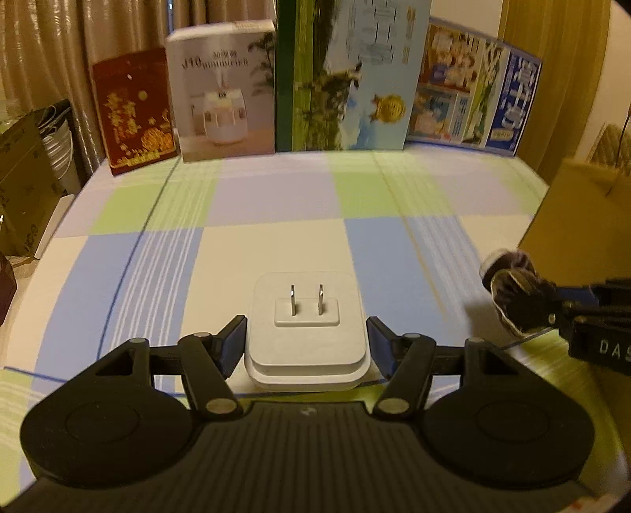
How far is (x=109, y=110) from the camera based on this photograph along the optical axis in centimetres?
28.8

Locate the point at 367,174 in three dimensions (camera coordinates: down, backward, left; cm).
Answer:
(-9.9, -37.2, -7.8)

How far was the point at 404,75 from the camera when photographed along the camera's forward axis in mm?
338

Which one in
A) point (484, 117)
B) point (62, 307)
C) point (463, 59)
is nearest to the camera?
point (62, 307)

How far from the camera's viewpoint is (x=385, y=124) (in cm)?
39.0

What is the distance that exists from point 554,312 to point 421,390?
146 millimetres

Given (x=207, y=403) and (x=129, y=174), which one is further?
(x=129, y=174)

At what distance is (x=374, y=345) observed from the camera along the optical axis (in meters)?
0.120

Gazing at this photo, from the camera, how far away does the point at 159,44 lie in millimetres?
861

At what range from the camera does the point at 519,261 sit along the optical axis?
165mm

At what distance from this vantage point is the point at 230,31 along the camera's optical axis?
264 millimetres

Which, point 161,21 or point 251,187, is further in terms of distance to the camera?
point 161,21

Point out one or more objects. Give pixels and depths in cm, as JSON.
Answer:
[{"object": "red gift box", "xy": [132, 111], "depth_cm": 30.6}, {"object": "white plug adapter", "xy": [307, 330], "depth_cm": 12.5}, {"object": "humidifier box", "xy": [225, 91], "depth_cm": 31.7}, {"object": "checked cloth", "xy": [276, 209], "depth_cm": 31.1}]

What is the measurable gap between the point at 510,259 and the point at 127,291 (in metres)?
0.306

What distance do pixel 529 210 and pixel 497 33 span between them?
395 mm

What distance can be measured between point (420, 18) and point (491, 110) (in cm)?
23.0

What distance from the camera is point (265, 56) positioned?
0.965 ft

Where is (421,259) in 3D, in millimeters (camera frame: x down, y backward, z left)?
(9, -271, -110)
